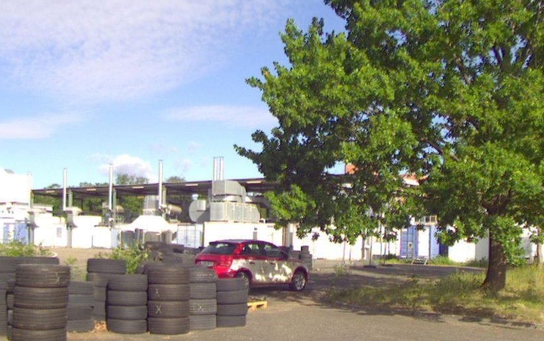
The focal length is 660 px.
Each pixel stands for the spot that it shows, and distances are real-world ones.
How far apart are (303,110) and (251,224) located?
49450 millimetres

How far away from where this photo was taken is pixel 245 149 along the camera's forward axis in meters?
15.8

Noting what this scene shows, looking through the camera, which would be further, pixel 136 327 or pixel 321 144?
pixel 321 144

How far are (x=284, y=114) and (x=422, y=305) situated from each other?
201 inches

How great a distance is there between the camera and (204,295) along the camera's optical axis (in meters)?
10.6

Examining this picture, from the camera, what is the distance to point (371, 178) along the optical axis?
1617 cm

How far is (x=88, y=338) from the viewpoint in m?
8.80

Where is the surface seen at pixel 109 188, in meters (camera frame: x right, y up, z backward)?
(-18.05, -1.93, -72.20)

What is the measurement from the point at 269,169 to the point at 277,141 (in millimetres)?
906

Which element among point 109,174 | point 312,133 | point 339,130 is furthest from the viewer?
point 109,174

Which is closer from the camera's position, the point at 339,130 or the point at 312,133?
the point at 339,130

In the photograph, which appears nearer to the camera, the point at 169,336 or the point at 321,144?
the point at 169,336

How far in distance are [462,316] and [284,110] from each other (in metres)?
5.44

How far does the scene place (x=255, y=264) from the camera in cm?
1775

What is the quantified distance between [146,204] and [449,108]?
5937 cm

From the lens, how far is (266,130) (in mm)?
15585

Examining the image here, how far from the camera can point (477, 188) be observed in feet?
39.2

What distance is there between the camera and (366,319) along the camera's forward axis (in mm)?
12336

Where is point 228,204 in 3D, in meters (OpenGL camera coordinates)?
(-4.04, -2.93, -60.27)

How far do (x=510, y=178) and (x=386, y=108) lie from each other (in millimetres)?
3043

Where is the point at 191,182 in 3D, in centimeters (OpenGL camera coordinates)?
(-815, -118, -6623)

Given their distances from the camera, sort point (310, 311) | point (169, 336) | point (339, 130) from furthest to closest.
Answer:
point (339, 130)
point (310, 311)
point (169, 336)

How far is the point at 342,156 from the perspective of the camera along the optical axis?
13488mm
